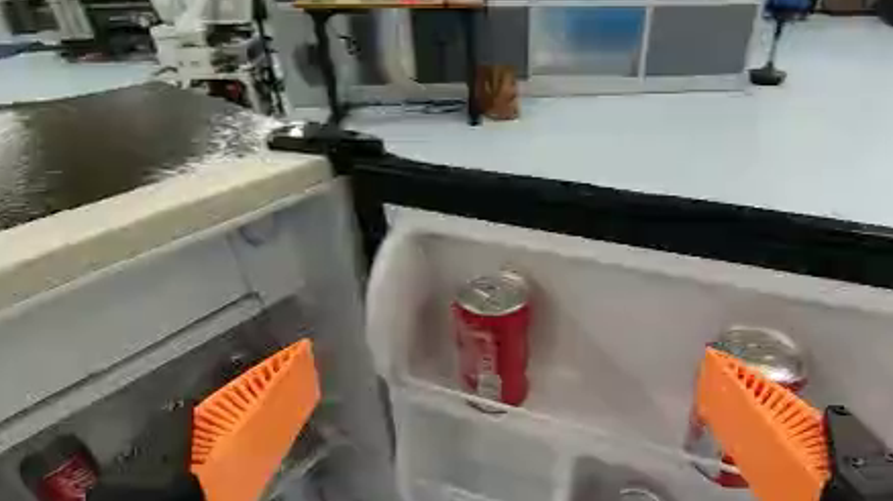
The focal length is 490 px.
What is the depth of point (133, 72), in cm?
452.3
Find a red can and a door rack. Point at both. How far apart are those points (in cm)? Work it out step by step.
Red can: at (494, 339), depth ≈ 36.1 cm
Door rack: at (453, 442), depth ≈ 44.4 cm
Offset across the image ≈ 11.7 cm
Depth offset = 44.4 - 36.1 = 8.3 cm
Straight-line distance = √(offset across the image² + depth offset²) = √(11.7² + 8.3²) = 14.3 cm
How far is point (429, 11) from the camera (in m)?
3.306
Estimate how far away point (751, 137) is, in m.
2.993
